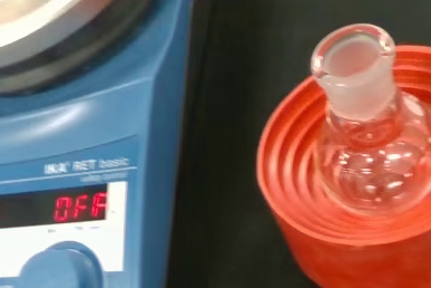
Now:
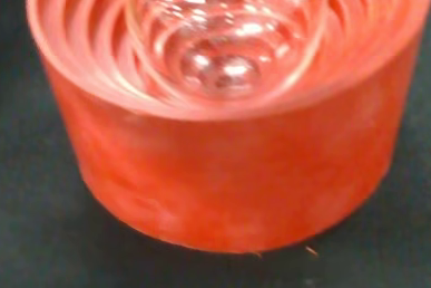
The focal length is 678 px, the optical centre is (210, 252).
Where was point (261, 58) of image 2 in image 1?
[406, 175]
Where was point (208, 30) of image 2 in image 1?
[372, 172]
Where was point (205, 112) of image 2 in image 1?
[399, 234]
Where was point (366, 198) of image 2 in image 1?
out of view
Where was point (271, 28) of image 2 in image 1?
[411, 159]
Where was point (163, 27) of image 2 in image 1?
[343, 179]
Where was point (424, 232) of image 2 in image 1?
out of view
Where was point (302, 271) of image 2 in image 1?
out of view
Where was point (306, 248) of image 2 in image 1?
out of view
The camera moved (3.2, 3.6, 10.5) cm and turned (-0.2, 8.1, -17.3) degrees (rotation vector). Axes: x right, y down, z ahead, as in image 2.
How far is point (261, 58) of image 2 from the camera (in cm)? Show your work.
Match in image 1: (406, 175)
Lens distortion: small
With the camera's turn undone = (406, 175) rotated by (0.2, -8.1, 17.3) degrees = (321, 221)
Parallax in y = 221 − 58 = 163 px
Pixels from centre = 221 − 252 = -31 px
Depth = (focal length × move down − pixels from centre × move ahead) ÷ parallax = (678 × 3.6 − (-31) × 10.5) ÷ 163 = (2440.8 − (-325.5)) ÷ 163 = 2766.3 ÷ 163 = 17.0 cm
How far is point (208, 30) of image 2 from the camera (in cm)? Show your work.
Match in image 1: (372, 172)
Lens distortion: small
With the camera's turn undone = (372, 172) rotated by (0.2, -8.1, 17.3) degrees = (291, 208)
Parallax in y = 208 − 30 = 178 px
Pixels from centre = 208 − 252 = -44 px
Depth = (focal length × move down − pixels from centre × move ahead) ÷ parallax = (678 × 3.6 − (-44) × 10.5) ÷ 178 = (2440.8 − (-462)) ÷ 178 = 2902.8 ÷ 178 = 16.3 cm
